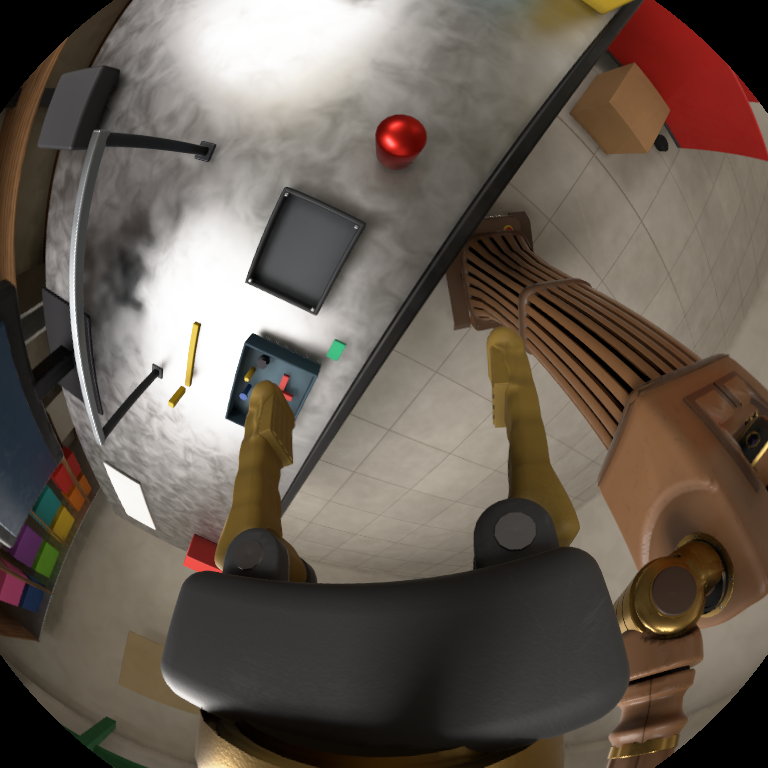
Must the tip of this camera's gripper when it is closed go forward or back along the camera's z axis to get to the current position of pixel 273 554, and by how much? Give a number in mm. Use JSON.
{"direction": "back", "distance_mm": 78}

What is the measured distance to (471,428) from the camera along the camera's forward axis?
1956 mm

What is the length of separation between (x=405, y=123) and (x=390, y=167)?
0.103m

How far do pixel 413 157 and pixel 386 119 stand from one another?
0.055 m

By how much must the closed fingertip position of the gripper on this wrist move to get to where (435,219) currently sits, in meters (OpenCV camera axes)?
(0.076, -0.237, 0.225)

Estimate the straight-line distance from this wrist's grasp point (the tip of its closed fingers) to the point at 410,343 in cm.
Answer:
144.8

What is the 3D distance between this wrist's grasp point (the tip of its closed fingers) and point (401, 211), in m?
0.328

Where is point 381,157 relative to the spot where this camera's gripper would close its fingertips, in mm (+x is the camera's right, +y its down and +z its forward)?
(-2, -272, 132)

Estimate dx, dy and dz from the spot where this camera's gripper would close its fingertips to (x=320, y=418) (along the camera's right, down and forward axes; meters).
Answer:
(-0.131, 0.075, 0.438)

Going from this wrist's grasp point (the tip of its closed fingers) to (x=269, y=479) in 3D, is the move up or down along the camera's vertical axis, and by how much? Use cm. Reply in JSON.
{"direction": "down", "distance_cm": 3.8}

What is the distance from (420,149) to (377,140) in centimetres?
4.7

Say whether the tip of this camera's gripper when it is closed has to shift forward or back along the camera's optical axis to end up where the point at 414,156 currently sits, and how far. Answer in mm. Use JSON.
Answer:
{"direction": "forward", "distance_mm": 103}

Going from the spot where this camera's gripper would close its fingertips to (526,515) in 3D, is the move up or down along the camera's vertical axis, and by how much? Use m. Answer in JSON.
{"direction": "down", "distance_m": 0.031}

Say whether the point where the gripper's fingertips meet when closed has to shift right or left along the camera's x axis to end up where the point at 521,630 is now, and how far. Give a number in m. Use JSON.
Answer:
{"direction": "right", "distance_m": 0.020}

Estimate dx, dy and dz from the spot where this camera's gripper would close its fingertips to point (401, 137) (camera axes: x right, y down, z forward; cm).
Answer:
(1.9, -24.9, 7.6)

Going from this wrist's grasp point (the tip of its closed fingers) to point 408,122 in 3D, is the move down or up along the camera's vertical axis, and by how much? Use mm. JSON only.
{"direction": "up", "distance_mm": 266}

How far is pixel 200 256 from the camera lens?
36.9cm

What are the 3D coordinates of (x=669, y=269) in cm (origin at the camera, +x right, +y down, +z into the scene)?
(208.4, -83.6, 118.1)

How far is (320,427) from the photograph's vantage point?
58.9 centimetres

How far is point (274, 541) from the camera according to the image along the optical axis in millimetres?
61
